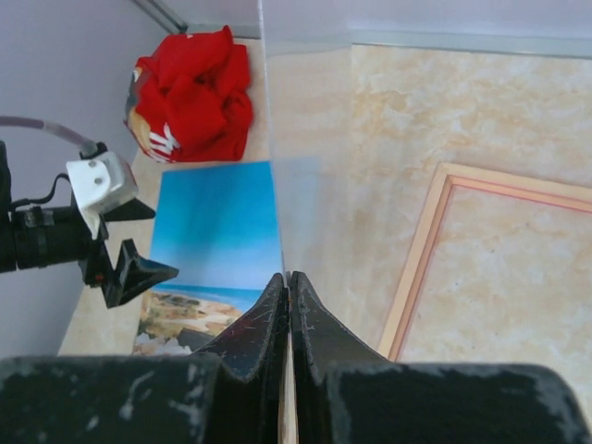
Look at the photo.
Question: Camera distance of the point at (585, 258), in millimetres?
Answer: 407

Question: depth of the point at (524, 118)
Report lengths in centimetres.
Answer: 46.6

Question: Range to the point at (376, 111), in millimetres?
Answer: 555

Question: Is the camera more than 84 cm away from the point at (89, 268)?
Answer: No.

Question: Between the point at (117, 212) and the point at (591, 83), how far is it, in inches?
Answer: 22.2

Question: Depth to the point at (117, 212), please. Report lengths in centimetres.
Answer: 47.4

